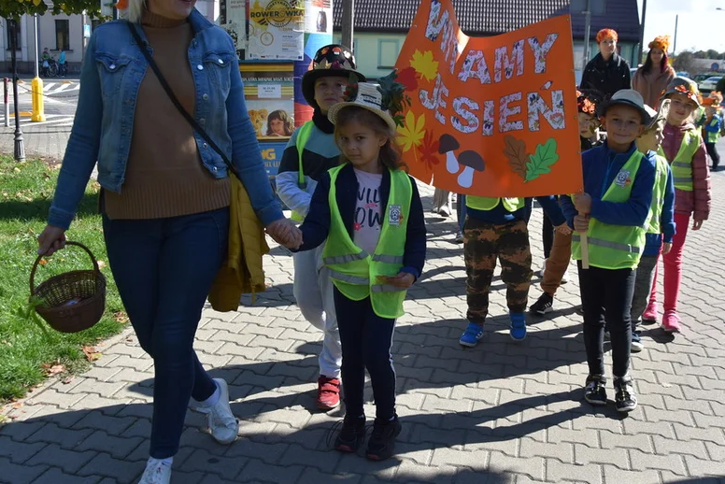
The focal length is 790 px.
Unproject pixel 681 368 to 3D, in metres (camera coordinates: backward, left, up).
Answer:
(-5.02, -2.06, -0.82)

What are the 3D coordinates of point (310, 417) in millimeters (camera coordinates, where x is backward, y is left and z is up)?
(-4237, 274, -930)

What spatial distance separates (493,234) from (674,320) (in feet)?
5.04

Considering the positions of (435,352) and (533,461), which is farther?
(435,352)

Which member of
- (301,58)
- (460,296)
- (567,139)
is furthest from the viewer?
(301,58)

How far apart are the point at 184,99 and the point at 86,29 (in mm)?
49495

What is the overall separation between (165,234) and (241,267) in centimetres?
35

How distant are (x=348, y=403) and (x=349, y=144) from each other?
126 cm

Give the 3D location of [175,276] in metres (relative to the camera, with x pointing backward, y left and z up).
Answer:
(-3.21, 0.75, -0.14)

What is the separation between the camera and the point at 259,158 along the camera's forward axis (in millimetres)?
3438

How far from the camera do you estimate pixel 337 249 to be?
3648 millimetres

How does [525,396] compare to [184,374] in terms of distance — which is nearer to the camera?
[184,374]

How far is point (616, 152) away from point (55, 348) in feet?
11.7

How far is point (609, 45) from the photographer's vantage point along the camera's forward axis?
7.22 meters

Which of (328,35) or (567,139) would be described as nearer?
(567,139)

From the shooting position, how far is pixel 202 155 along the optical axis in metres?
3.22

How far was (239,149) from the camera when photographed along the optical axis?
11.1 ft

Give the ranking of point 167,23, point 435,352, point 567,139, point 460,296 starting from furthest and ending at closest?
1. point 460,296
2. point 435,352
3. point 567,139
4. point 167,23

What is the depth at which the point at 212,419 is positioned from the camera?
393 cm

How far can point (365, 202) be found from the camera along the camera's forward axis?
365 centimetres

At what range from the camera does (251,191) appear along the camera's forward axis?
339 cm

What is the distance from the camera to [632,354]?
17.4 ft

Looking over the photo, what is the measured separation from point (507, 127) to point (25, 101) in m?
25.8
